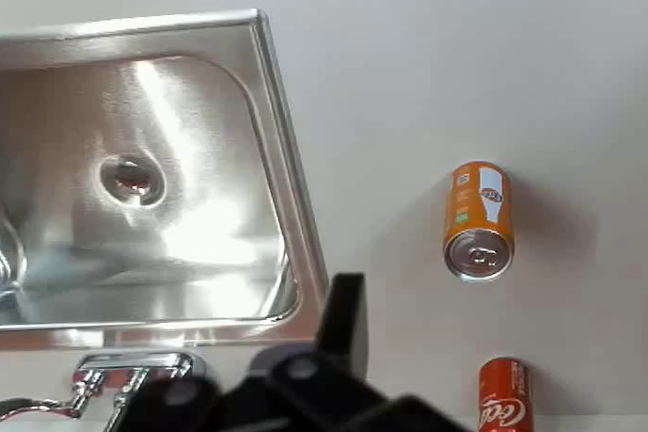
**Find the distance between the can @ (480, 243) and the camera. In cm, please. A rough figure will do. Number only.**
53

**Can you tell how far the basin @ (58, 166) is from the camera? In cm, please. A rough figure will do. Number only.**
70

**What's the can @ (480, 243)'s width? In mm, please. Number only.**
52

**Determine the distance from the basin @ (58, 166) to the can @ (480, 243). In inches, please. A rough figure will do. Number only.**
18

